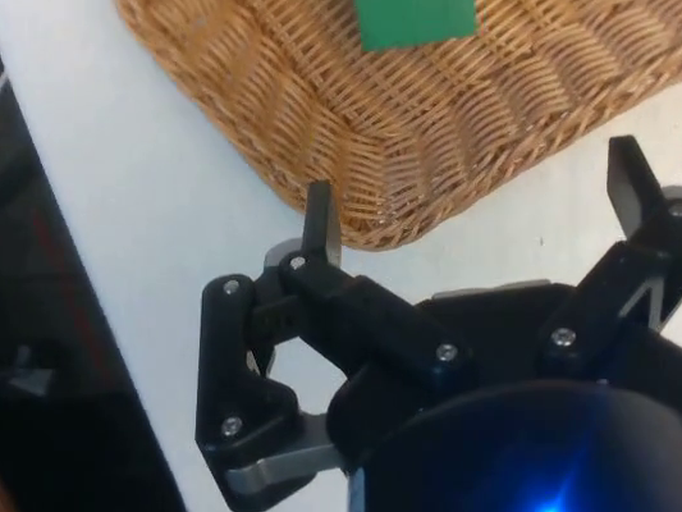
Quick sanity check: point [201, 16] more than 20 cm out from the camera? Yes.
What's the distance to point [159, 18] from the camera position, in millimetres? Approximately 351 mm.
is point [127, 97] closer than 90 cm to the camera Yes.
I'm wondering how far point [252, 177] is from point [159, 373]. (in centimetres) Approximately 17.9 cm.
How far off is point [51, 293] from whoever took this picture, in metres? Approximately 1.541 m.
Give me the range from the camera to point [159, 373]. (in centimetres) Approximately 55.5 cm.
